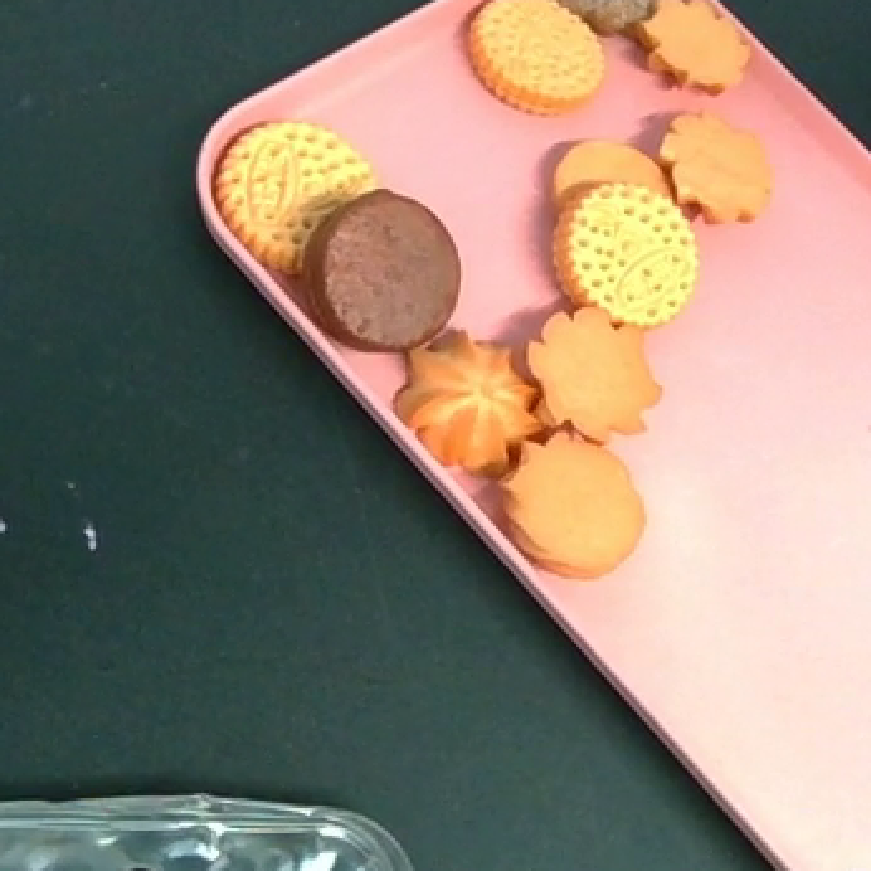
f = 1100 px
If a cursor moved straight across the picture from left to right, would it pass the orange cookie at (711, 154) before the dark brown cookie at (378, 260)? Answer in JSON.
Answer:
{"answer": "no"}
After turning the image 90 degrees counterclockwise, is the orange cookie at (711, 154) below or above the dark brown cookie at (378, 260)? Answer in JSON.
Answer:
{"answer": "above"}
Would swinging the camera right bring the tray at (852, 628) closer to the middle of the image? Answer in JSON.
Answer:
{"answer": "yes"}
